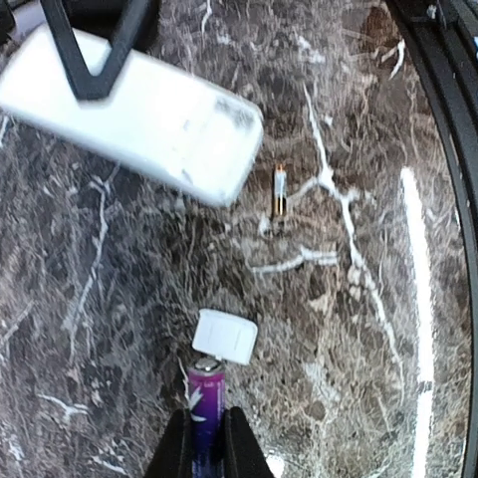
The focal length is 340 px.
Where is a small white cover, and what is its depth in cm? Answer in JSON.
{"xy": [225, 336], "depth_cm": 26.8}
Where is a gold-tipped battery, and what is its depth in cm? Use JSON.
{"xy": [279, 209], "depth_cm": 27.2}
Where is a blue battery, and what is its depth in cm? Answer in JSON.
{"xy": [205, 375], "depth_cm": 8.6}
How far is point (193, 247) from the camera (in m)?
0.298
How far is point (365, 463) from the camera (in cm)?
20.6
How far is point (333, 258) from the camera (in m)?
0.255
